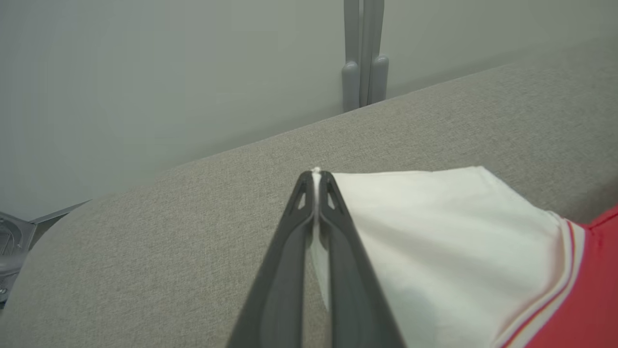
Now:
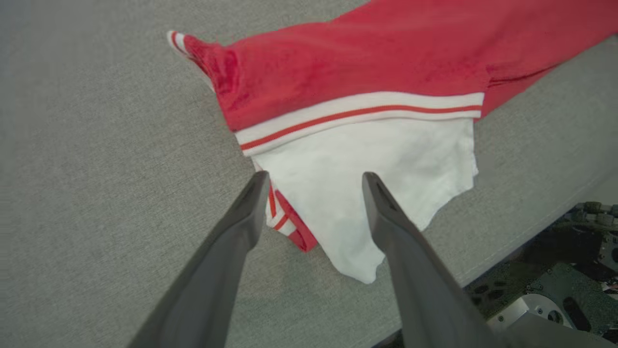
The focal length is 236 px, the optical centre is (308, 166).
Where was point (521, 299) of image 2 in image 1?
out of view
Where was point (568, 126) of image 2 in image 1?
out of view
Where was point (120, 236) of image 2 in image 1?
out of view
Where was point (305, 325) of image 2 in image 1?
out of view
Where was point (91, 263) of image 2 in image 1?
out of view
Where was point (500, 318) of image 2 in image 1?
out of view
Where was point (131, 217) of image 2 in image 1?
out of view
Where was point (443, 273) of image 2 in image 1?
on the gripper
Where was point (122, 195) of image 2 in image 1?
out of view
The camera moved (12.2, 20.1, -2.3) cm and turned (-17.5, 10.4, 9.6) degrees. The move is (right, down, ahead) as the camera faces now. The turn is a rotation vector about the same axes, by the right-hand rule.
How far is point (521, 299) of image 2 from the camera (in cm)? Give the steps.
In image 1: out of view, so can't triangulate
Depth ≈ 33.4 cm
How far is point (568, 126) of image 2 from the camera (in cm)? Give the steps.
In image 1: out of view, so can't triangulate
Depth ≈ 19.0 cm
